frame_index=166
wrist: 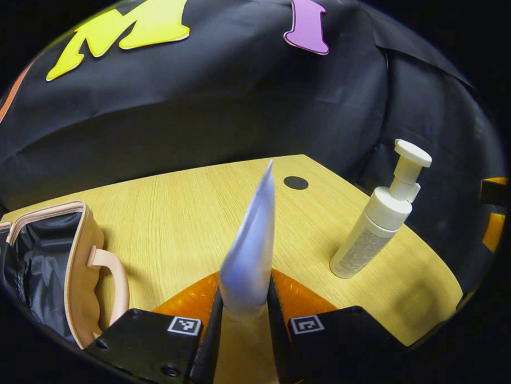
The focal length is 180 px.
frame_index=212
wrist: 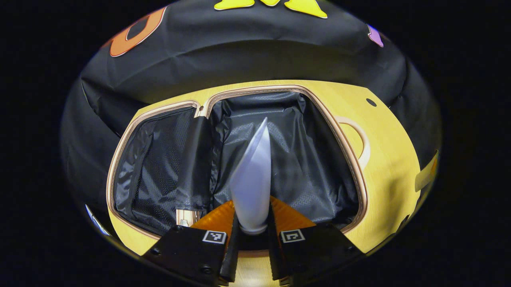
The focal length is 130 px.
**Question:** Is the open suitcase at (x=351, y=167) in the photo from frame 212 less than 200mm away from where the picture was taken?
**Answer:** Yes

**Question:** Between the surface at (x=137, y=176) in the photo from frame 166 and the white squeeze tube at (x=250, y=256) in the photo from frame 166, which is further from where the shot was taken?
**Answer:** The surface at (x=137, y=176) in the photo from frame 166 is further away.

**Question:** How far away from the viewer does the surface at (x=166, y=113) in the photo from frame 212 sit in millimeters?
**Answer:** It's about 229mm away.

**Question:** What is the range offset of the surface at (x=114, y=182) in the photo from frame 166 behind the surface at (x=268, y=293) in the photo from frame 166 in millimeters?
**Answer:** Roughly 198mm farther from the camera.

